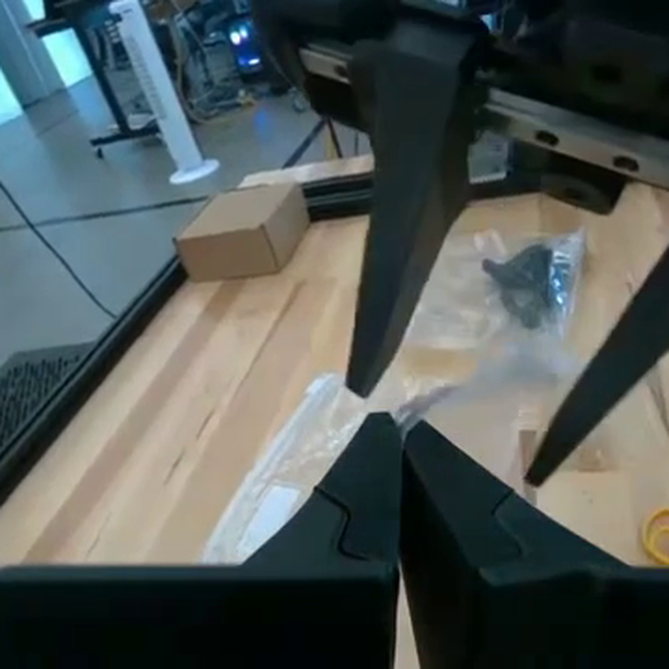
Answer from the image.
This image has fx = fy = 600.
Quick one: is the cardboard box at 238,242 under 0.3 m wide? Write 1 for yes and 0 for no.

1

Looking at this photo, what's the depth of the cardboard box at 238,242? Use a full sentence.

The cardboard box at 238,242 is at a depth of 0.585 m.

